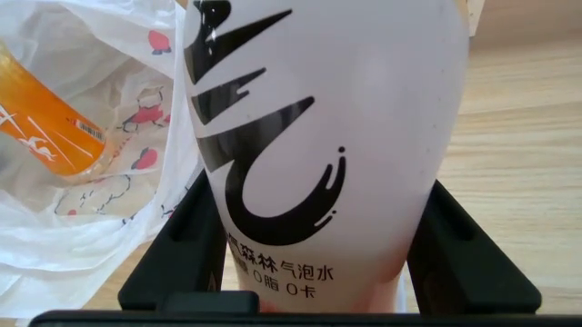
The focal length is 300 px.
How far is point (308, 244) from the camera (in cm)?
7.2
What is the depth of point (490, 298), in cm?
6.3
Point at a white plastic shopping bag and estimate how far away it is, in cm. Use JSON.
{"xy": [59, 222], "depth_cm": 29.3}
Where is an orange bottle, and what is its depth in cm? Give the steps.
Pixel: (64, 139)
Endpoints: (19, 142), (58, 98)
Size in the image = √((58 - 19)² + (142 - 98)²) = 59 px
Actual size ≈ 5.6 cm
Depth = focal length · actual size / size in the image = 300 · 5.6 / 59 = 28.5 cm
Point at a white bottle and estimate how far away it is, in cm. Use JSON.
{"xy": [324, 77], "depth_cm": 5.5}
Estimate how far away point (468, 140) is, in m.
0.27
